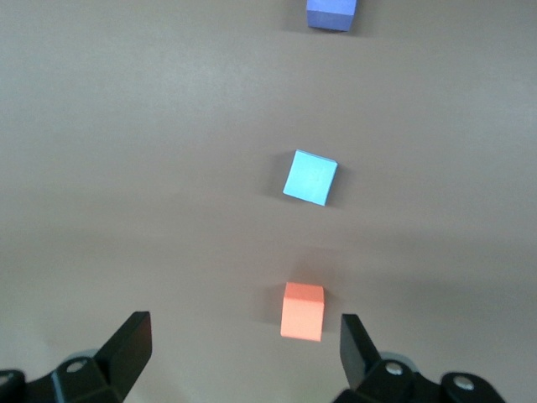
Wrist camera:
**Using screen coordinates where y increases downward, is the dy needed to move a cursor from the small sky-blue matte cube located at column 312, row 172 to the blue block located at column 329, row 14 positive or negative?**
negative

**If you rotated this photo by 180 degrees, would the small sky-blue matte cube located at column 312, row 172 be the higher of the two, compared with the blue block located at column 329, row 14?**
yes

